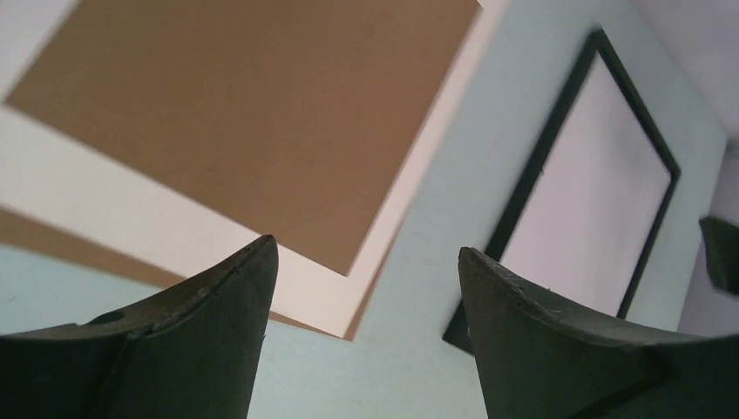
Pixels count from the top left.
Query: Depth estimate for the point at (x=513, y=30), please. Answer in cm.
Result: Its depth is about 41.2 centimetres.
Query: Depth estimate for the white mat at (x=114, y=205), please. Answer in cm.
Result: Its depth is about 24.2 centimetres.
Query: Depth estimate for the point at (x=329, y=376), please. Answer in cm.
Result: Its depth is about 34.0 centimetres.
Query: Depth estimate for the point at (x=357, y=186), please. Answer in cm.
Result: Its depth is about 33.2 centimetres.
Query: Depth estimate for the point at (x=327, y=243), please. Answer in cm.
Result: Its depth is about 32.2 centimetres.
